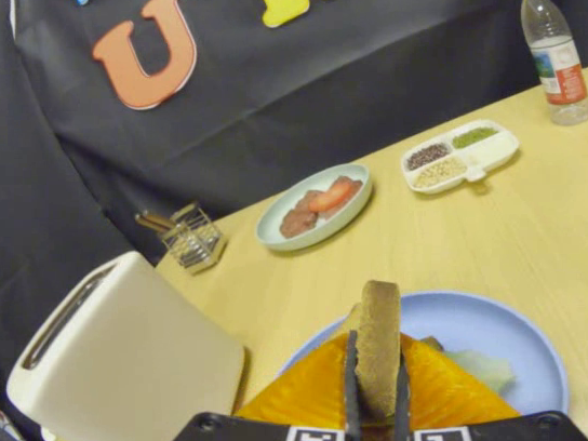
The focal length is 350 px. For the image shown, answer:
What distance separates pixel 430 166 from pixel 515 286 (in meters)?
0.266

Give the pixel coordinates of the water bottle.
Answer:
[556,53]

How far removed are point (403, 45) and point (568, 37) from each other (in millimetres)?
410

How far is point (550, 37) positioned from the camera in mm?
271

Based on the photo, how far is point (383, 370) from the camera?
11.0 centimetres

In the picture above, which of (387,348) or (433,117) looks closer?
(387,348)

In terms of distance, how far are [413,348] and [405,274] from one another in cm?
20.0

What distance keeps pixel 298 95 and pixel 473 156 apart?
1.516 feet

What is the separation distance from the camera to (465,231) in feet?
1.036

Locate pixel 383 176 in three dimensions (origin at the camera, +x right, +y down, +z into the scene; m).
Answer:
(0.138, -0.078, 0.526)

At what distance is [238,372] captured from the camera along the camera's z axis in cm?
29.1

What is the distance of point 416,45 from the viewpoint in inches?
24.10

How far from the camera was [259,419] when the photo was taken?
0.086m

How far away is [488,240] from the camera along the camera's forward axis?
0.286 meters

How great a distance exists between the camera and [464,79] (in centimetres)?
62.7

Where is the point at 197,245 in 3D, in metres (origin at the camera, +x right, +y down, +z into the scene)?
(-0.172, 0.053, 0.594)

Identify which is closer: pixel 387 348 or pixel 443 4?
pixel 387 348

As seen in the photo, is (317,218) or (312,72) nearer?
(317,218)
